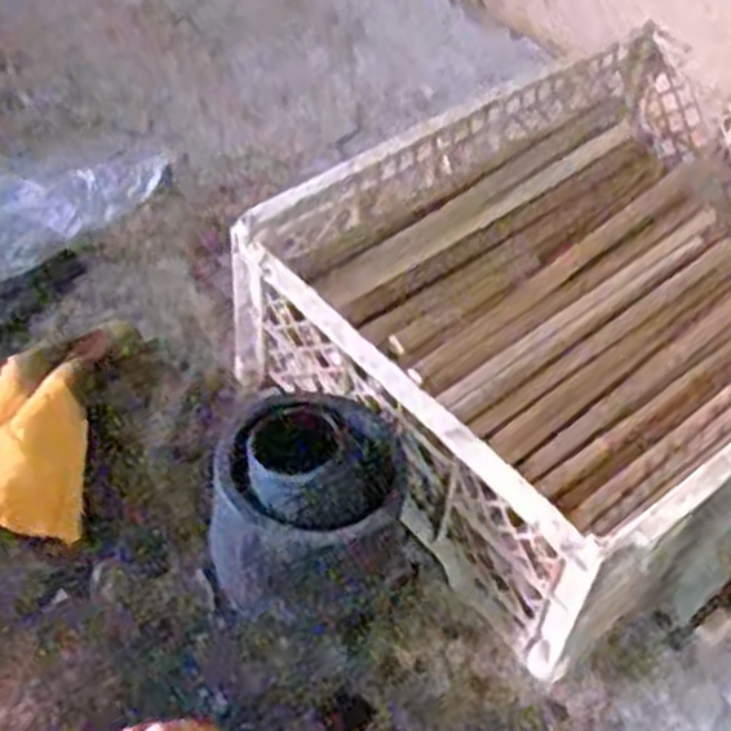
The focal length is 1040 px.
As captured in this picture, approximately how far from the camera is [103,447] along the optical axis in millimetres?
654

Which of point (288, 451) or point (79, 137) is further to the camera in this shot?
point (79, 137)

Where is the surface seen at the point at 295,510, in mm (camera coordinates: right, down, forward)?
(-37, 77, 547)

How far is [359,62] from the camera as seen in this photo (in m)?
1.03

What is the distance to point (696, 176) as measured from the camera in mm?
785

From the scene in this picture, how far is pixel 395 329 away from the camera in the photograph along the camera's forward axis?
26.00 inches

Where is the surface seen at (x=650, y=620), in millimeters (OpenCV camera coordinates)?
(171, 153, 612)

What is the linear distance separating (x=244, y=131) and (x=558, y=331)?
1.304ft

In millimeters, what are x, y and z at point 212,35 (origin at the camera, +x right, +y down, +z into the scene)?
(-150, -324, 1038)

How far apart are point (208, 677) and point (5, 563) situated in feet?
0.45

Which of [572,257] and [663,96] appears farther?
[663,96]

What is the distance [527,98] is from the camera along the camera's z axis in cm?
76.9

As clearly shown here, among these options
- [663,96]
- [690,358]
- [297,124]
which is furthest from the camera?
[297,124]

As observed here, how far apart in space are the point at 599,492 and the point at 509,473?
0.10m

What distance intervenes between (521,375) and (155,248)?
0.31m

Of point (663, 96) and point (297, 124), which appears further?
point (297, 124)

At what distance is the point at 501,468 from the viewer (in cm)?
53.3

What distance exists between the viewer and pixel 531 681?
587 millimetres

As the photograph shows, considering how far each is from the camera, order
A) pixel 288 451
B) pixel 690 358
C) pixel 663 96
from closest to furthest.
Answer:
pixel 288 451, pixel 690 358, pixel 663 96

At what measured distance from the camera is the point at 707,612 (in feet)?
2.04

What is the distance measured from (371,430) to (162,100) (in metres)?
0.53

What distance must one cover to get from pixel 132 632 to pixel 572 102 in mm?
508

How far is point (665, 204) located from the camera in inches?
29.72
